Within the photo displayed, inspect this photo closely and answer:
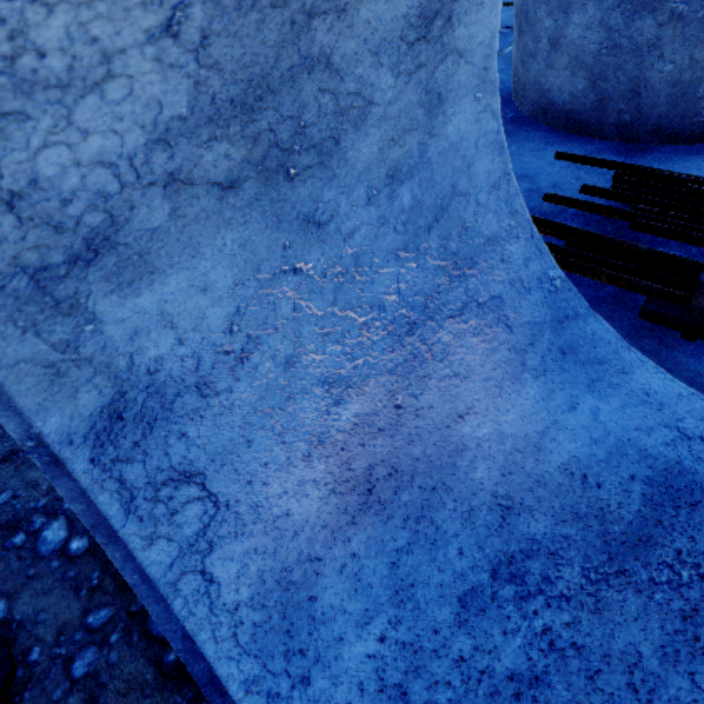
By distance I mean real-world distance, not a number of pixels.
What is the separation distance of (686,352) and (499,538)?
2.97 feet

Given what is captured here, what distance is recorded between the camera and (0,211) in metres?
0.74

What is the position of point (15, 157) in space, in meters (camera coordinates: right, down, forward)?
(-0.45, -0.26, 0.71)

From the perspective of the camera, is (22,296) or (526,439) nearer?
(22,296)

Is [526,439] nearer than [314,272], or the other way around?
[314,272]

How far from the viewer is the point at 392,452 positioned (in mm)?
1200

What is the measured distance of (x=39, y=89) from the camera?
669mm

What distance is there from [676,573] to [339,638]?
0.67m

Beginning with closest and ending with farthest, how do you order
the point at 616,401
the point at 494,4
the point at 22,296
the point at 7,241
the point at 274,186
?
the point at 7,241, the point at 22,296, the point at 274,186, the point at 494,4, the point at 616,401

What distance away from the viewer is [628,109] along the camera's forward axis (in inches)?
95.3

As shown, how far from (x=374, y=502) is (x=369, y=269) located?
51cm

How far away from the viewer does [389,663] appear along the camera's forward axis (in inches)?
40.6

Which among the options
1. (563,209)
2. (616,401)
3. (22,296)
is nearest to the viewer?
(22,296)

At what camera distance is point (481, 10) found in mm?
1112

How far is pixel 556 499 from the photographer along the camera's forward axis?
1197mm

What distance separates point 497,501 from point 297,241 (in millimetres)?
715

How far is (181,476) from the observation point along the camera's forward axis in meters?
1.05

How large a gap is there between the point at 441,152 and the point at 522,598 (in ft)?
3.23

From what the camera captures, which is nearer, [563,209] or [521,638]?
[521,638]

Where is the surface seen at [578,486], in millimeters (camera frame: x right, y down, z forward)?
(513, 301, 1213)

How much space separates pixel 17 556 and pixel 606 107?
9.61 ft

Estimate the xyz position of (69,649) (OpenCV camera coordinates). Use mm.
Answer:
(-678, 712, 1349)

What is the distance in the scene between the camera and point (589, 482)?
122 cm
